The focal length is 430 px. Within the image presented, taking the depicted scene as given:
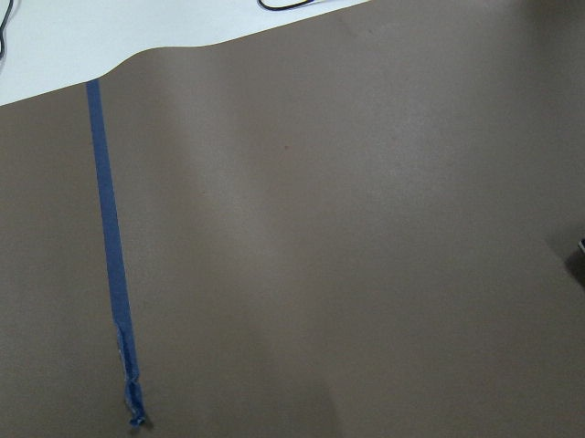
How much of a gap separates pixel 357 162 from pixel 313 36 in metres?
0.126

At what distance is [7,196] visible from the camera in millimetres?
284

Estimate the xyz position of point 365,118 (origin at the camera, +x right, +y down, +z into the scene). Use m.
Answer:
(0.050, -0.071, 0.292)

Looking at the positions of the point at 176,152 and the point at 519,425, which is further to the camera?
the point at 176,152

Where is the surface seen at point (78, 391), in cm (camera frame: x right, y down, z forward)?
(-11.2, 8.9, 22.2)

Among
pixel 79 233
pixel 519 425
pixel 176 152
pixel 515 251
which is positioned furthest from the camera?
pixel 176 152

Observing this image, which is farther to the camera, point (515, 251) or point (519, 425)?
point (515, 251)

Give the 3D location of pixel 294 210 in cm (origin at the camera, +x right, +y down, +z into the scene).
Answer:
(0.1, -0.7, 26.2)

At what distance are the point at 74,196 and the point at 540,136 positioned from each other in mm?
306

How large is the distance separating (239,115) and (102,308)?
155mm

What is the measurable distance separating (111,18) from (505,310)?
55.0 cm

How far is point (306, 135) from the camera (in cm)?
28.9

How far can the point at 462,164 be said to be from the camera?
10.55 inches

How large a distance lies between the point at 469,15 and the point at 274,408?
12.45 inches

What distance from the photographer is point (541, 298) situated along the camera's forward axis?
22.5 cm

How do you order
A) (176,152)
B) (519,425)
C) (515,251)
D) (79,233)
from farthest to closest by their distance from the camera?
1. (176,152)
2. (79,233)
3. (515,251)
4. (519,425)

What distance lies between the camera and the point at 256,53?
12.97 inches

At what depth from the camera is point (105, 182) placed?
283mm

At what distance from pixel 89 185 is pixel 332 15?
22.8cm

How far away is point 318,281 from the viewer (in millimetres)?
240

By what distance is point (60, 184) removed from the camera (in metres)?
0.285

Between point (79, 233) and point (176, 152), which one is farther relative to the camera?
point (176, 152)

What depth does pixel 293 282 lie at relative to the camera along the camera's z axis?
0.790ft
